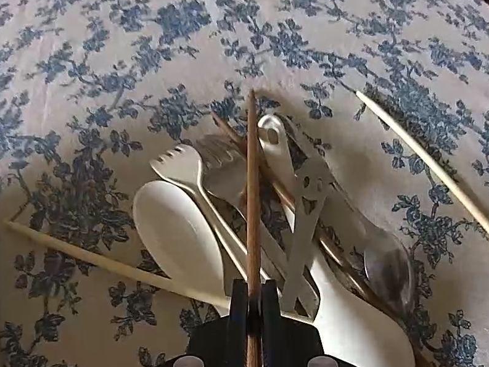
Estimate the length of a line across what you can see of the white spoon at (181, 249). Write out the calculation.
True span ≈ 3.1 cm
Endpoints: (158, 265), (213, 230)
Span in pixels = √((213 - 158)² + (265 - 230)²) = 65 px
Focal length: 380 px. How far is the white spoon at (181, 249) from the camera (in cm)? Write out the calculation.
Depth = focal length · true span / span in pixels = 380 · 3.1 / 65 = 18.1 cm
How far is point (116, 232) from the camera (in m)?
0.20
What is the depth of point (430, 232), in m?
0.20
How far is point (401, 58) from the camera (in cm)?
27.7
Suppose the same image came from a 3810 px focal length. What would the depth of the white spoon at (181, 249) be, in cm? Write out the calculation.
Depth = focal length · true span / span in pixels = 3810 · 3.1 / 65 = 181.7 cm
